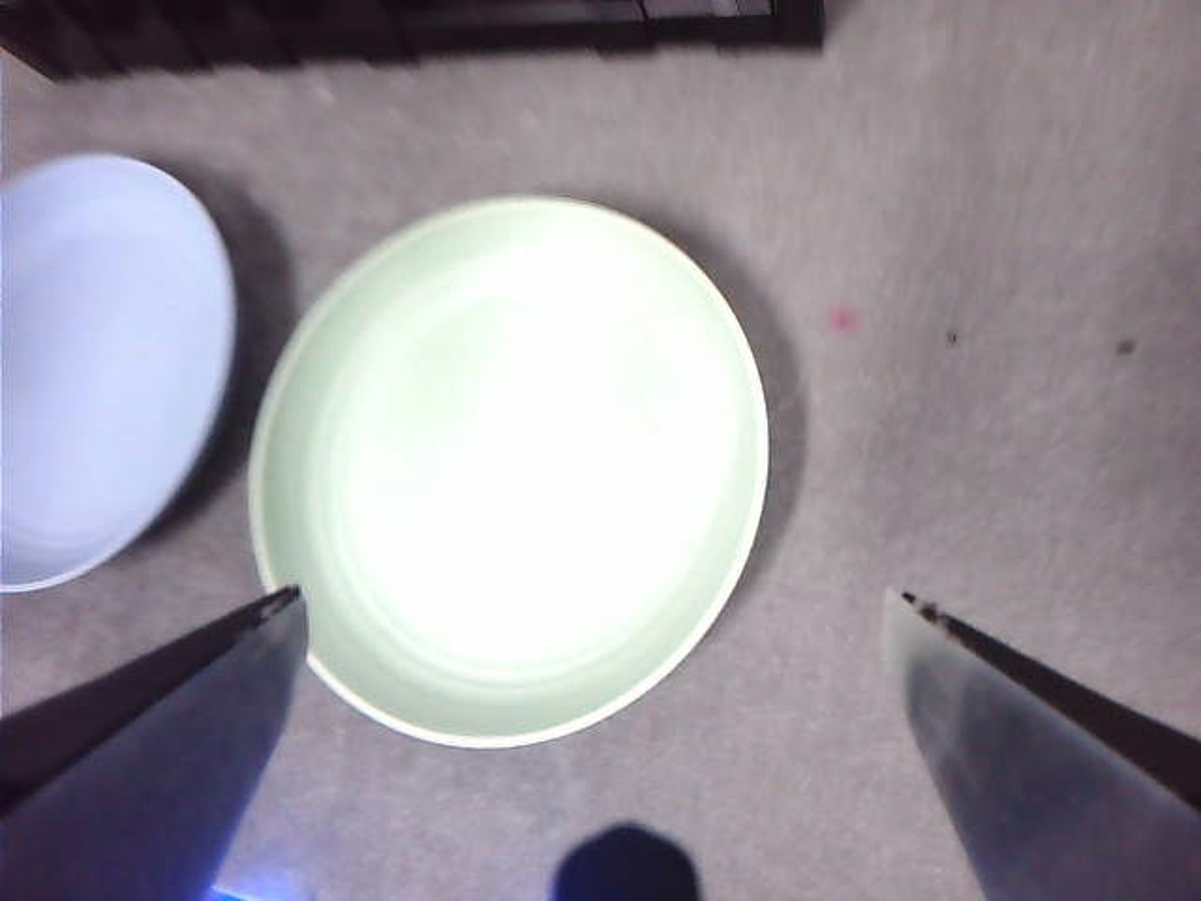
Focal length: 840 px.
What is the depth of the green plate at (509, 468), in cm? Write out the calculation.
Physical span ≈ 20.4 cm
Edge pixels: (381, 243), (640, 698)
Span in the image = √((640 − 381)² + (698 − 243)²) = 524 px
Depth = focal length × physical span / span in the image = 840 × 20.4 / 524 = 32.7 cm
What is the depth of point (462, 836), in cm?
30.7
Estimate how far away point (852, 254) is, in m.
0.309
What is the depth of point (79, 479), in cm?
38.6
